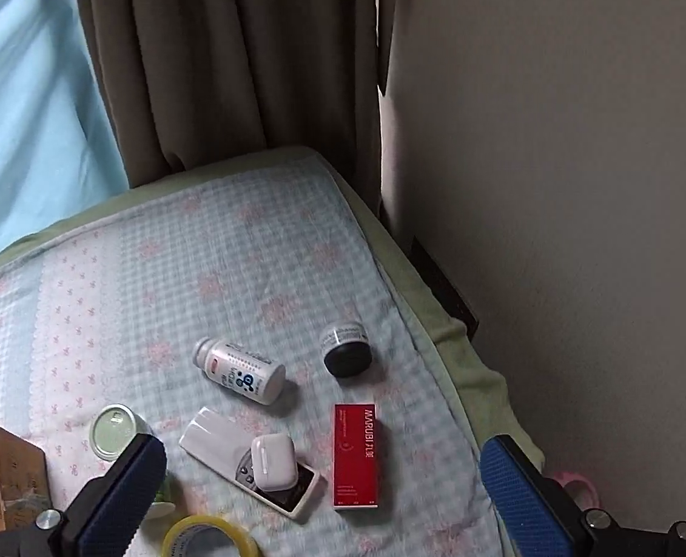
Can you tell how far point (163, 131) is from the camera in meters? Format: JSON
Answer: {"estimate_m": 0.627}
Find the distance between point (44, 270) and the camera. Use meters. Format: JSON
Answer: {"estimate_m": 0.549}
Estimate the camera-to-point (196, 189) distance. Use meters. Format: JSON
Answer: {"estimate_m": 0.660}
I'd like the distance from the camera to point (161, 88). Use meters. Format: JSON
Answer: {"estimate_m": 0.559}
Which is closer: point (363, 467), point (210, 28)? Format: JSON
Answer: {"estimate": "point (363, 467)"}
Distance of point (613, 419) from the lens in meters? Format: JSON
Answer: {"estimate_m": 0.394}
